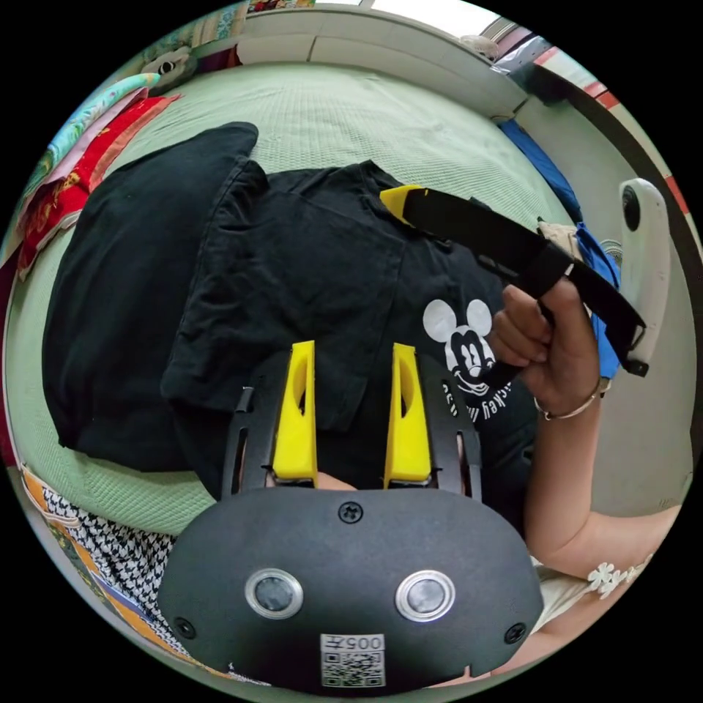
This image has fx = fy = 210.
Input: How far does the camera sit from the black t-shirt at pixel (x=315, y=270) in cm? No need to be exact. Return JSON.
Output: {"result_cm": 23}
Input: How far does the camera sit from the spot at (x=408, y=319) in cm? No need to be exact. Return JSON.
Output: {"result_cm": 26}
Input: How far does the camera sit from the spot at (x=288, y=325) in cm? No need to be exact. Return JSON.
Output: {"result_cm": 21}
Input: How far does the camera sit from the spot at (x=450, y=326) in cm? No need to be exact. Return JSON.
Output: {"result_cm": 28}
